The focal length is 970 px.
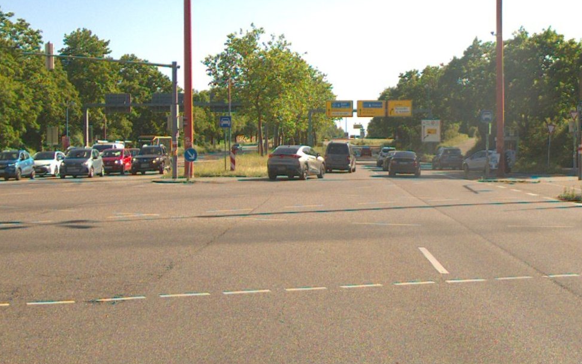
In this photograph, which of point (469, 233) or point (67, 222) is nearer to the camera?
point (469, 233)

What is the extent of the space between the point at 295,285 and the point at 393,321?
243 cm

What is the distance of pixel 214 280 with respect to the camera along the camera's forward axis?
11.6 meters

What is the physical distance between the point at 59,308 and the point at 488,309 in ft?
13.9

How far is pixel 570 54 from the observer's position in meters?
73.9

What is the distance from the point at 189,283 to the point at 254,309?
70.8 inches

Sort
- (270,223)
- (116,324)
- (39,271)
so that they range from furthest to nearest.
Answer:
(270,223), (39,271), (116,324)

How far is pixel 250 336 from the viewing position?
328 inches

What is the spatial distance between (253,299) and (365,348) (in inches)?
105

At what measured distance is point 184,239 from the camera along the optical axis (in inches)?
647

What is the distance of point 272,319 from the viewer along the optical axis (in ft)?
30.1

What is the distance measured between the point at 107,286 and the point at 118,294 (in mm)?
482

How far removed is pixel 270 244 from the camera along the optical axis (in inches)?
614

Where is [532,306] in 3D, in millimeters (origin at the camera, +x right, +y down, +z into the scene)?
(2455, 1206, 9777)

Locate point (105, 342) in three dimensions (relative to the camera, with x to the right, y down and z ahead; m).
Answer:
(-1.52, 1.25, 8.08)

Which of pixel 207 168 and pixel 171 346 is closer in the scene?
pixel 171 346

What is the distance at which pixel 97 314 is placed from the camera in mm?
9314

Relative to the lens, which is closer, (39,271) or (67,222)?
(39,271)

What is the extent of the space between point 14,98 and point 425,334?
74.2 meters

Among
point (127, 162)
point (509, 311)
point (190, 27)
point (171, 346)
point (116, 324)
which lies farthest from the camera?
point (127, 162)

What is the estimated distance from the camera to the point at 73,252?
14.5m

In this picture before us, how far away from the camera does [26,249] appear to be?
1506 centimetres

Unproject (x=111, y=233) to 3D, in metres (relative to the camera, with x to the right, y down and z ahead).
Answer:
(-3.26, 0.89, 17.82)
